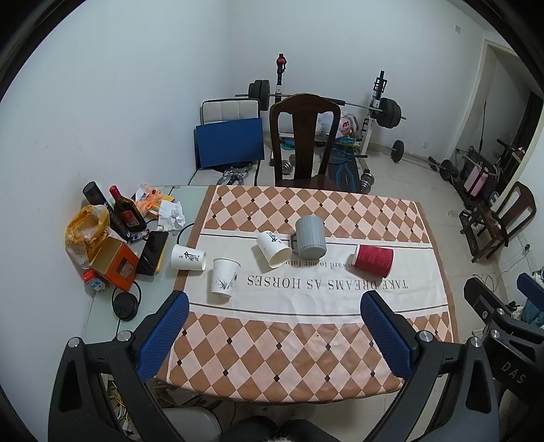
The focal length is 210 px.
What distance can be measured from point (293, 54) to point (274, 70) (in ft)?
0.815

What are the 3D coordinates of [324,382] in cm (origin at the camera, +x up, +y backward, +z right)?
(-30.8, -32.8, 10.2)

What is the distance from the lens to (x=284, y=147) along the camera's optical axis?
2.015 metres

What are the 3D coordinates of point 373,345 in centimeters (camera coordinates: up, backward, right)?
(-25.9, -37.1, 22.1)

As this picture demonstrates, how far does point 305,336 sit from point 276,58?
202.9 cm

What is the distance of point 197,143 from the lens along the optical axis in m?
1.096

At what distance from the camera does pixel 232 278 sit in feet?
1.418

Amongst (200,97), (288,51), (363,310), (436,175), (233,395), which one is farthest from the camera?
(436,175)

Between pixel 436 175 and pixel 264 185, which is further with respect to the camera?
pixel 436 175

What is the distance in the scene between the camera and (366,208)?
0.614m

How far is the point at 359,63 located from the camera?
1364mm

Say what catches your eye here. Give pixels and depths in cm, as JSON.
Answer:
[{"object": "counter", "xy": [425, 258], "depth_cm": 50.1}]

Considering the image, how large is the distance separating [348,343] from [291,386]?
15.0 centimetres

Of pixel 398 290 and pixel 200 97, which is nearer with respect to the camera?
pixel 398 290

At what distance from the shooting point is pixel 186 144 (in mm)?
988

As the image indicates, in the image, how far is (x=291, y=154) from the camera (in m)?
1.945

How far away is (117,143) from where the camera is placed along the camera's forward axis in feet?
1.600

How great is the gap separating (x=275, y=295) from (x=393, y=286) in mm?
301
